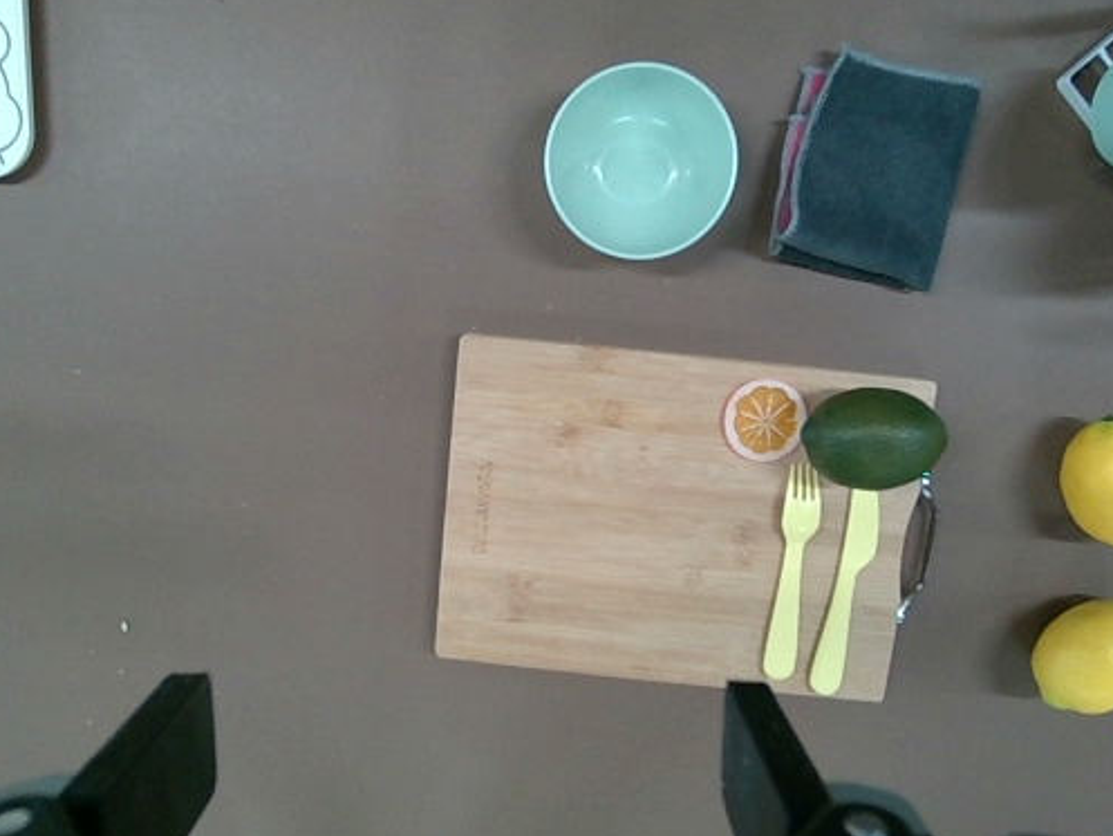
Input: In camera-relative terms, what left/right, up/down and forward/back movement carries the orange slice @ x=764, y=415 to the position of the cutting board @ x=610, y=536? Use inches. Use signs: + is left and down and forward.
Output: (+4.1, +3.4, +0.9)
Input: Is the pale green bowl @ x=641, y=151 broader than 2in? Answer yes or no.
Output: Yes
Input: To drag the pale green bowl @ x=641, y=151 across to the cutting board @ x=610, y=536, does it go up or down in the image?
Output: down
